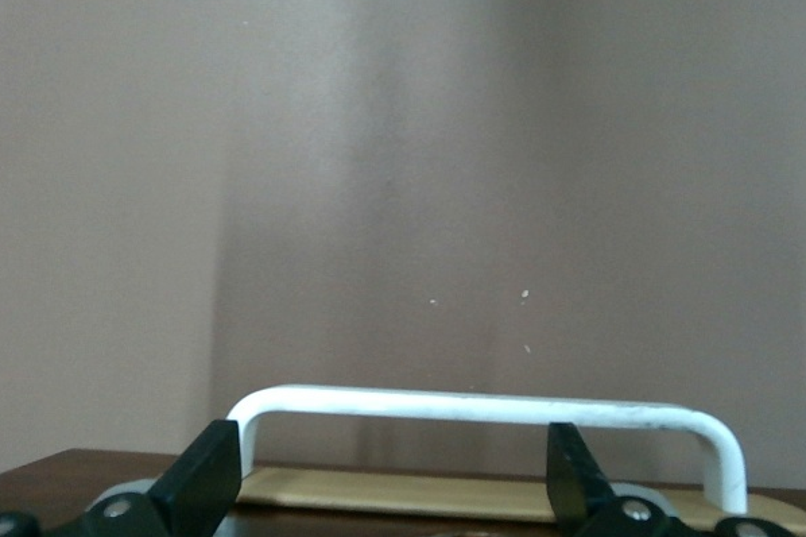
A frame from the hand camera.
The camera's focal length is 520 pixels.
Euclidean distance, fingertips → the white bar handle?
11.5 centimeters.

